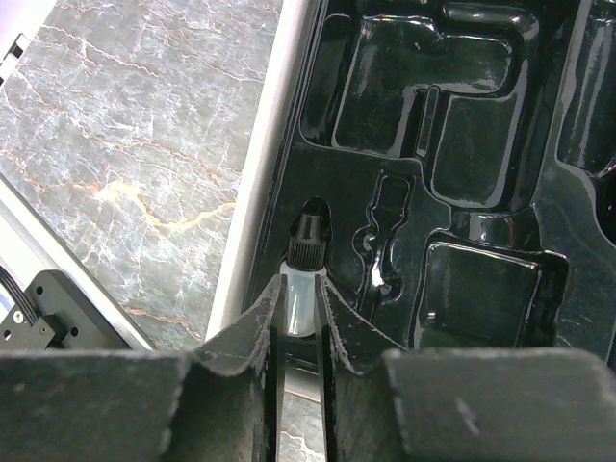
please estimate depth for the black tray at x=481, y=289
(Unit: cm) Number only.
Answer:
15.3
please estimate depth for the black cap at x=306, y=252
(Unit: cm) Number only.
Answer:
16.2
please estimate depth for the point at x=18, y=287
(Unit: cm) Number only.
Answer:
25.3
